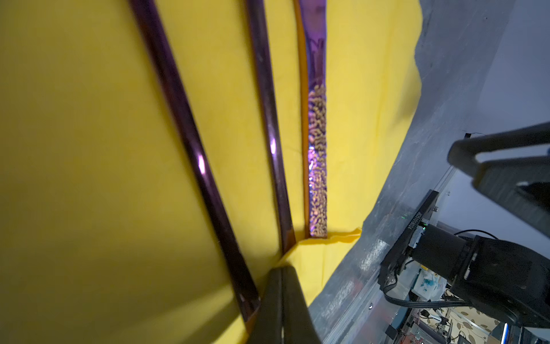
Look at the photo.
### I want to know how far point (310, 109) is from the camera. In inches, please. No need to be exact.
around 3 inches

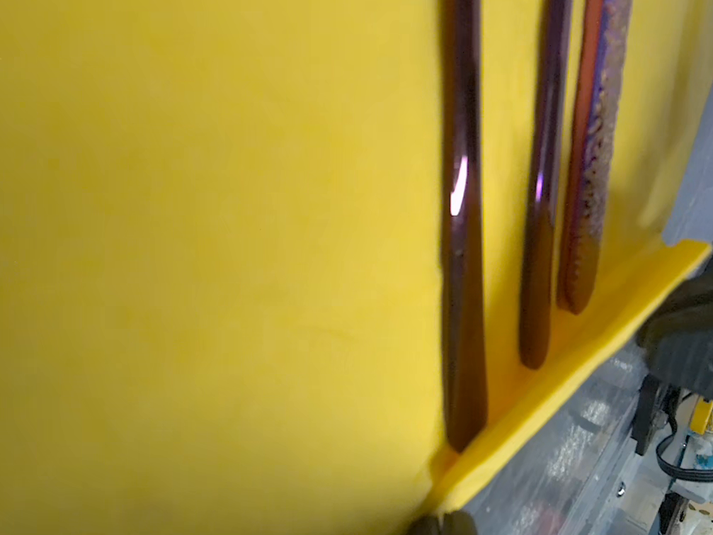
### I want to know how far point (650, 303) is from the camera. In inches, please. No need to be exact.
around 5 inches

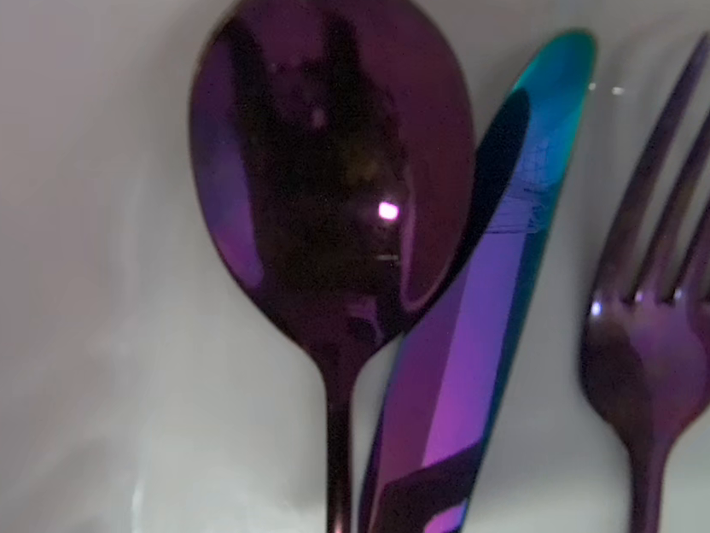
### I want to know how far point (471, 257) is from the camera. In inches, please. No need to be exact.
around 3 inches

